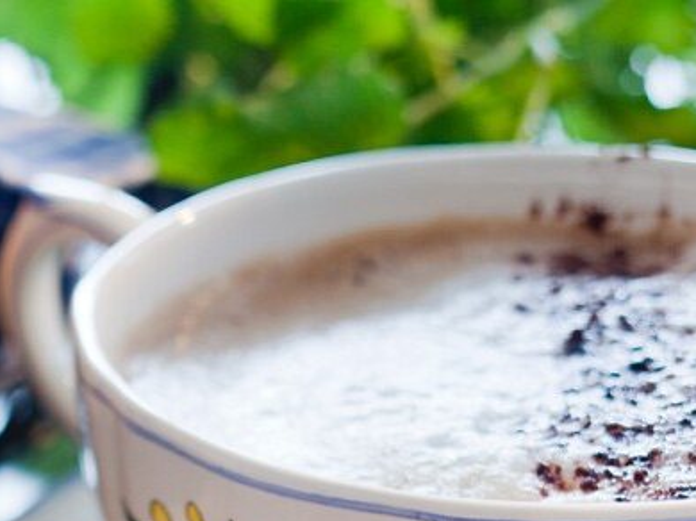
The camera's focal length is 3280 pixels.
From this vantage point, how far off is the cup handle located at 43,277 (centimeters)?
54.1
